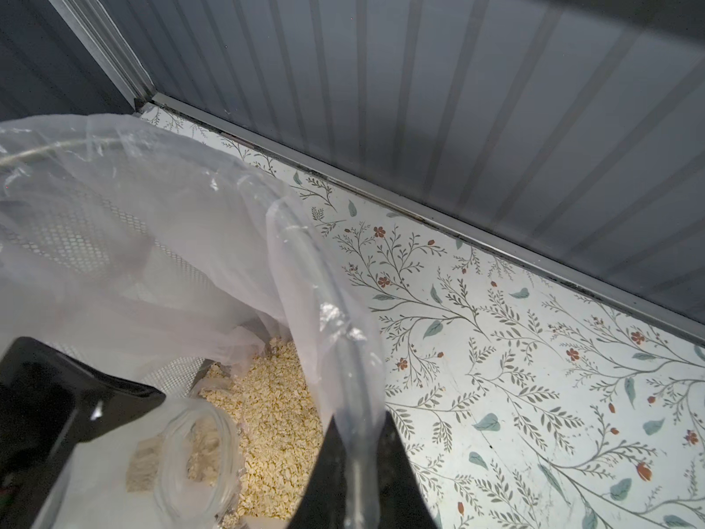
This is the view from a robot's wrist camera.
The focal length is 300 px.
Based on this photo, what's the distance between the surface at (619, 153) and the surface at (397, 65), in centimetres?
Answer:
That's roughly 23.5 centimetres.
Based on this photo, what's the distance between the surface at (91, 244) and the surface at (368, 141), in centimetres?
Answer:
That's roughly 34.6 centimetres.
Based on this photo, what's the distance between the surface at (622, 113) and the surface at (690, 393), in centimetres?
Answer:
That's roughly 34.8 centimetres.
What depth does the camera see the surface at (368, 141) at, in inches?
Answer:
The depth is 17.0 inches.
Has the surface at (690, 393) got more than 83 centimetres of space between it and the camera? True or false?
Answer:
false
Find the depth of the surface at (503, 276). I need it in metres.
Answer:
0.422 metres.
